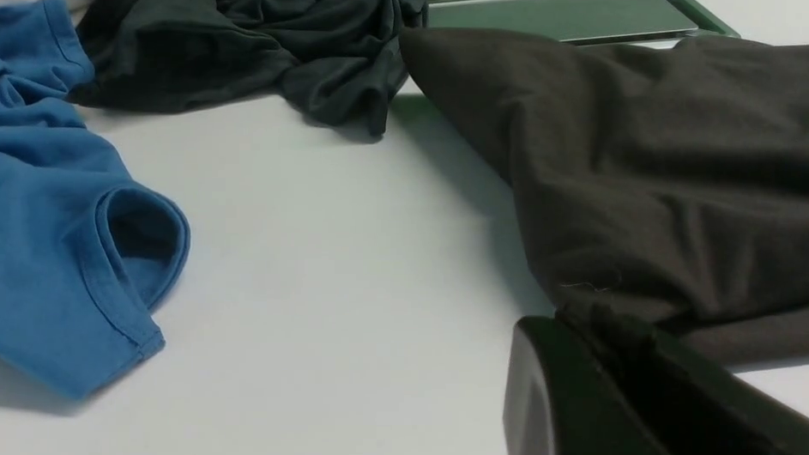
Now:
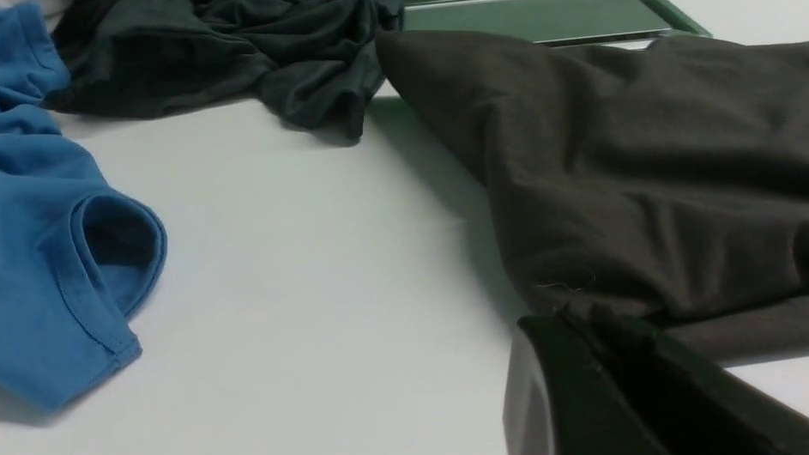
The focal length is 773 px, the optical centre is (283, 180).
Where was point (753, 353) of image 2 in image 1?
[782, 356]
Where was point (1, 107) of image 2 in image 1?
[26, 100]
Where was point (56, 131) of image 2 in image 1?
[80, 125]
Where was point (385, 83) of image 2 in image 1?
[408, 80]
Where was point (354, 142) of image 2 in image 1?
[377, 139]
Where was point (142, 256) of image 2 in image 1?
[165, 249]
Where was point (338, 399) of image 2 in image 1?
[360, 395]
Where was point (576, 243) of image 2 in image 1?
[603, 242]
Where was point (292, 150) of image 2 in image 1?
[314, 146]
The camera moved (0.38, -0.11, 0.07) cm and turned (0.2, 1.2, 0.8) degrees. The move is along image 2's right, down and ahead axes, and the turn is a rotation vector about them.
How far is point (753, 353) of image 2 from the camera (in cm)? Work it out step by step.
Same point in image 1: (782, 356)
Lens distortion: small
With the camera's turn undone = (782, 356) rotated by (-0.2, -1.2, -0.8) degrees = (762, 350)
Shift in x = 762 − 753 = 9 px, too small to triangulate
Depth ≈ 30.3 cm
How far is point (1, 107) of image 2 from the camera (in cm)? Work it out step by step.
Same point in image 1: (26, 100)
Lens distortion: small
With the camera's turn undone = (26, 100) rotated by (-0.2, -1.2, -0.8) degrees = (7, 106)
Shift in x = 7 − 1 = 6 px, too small to triangulate
Depth ≈ 45.5 cm
